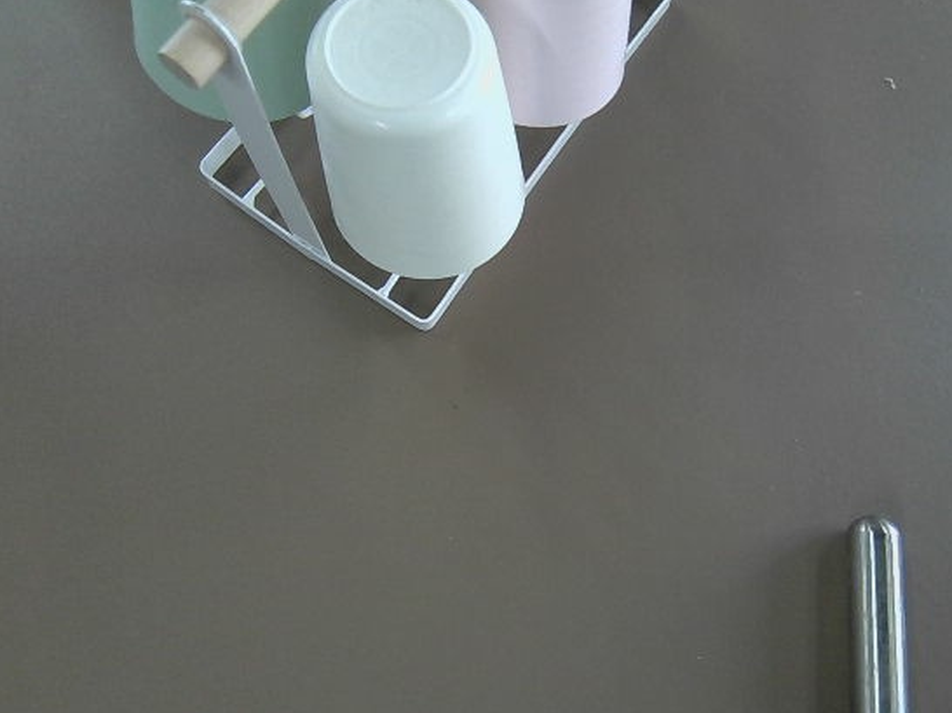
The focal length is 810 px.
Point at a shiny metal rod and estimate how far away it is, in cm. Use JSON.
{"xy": [890, 675], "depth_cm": 36.3}
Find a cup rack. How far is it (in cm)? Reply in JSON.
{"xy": [251, 131], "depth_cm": 27.6}
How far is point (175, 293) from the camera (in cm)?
38.3
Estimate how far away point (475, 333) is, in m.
0.394
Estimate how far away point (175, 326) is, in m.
0.380
